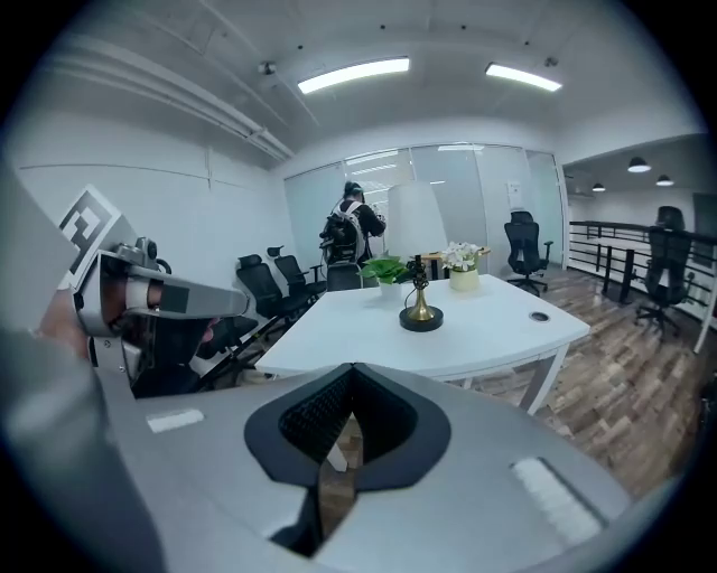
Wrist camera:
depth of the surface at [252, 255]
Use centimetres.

193.2 centimetres

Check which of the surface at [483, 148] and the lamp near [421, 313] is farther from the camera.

the surface at [483, 148]

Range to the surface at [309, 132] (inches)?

87.6 inches

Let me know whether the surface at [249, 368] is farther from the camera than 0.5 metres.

yes

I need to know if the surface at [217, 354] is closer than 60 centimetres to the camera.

no

